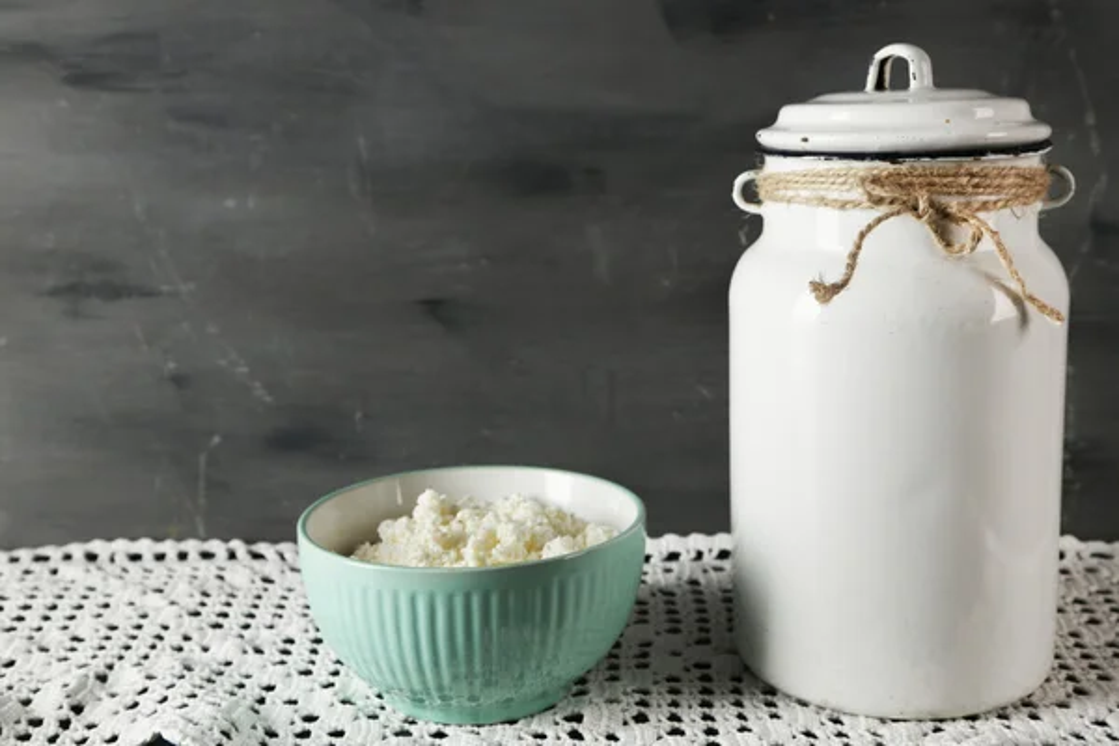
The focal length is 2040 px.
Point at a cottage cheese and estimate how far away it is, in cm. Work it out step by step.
Pixel: (480, 534)
Edges: (357, 549), (612, 528)
Size in pixels = sqrt((612 - 357)^2 + (549 - 528)^2) = 256 px
Physical size ≈ 10.8 cm
Distance = focal length * physical size / size in pixels = 2040 * 10.8 / 256 = 86.1 cm
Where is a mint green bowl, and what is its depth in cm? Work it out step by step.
Pixel: (470, 608)
Edges: (310, 601), (635, 594)
Size in pixels = sqrt((635 - 310)^2 + (601 - 594)^2) = 325 px
Physical size ≈ 13.0 cm
Distance = focal length * physical size / size in pixels = 2040 * 13.0 / 325 = 81.6 cm
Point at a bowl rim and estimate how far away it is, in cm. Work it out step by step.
Pixel: (467, 569)
Edges: (295, 528), (642, 513)
Size in pixels = sqrt((642 - 295)^2 + (528 - 513)^2) = 347 px
Physical size ≈ 14.4 cm
Distance = focal length * physical size / size in pixels = 2040 * 14.4 / 347 = 84.7 cm
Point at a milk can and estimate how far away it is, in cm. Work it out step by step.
Pixel: (897, 398)
Edges: (892, 717), (903, 45)
Size in pixels = sqrt((903 - 892)^2 + (717 - 45)^2) = 672 px
Physical size ≈ 26.9 cm
Distance = focal length * physical size / size in pixels = 2040 * 26.9 / 672 = 81.7 cm
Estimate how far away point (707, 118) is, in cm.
98.5
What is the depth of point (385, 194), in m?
1.004
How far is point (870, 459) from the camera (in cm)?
81.2
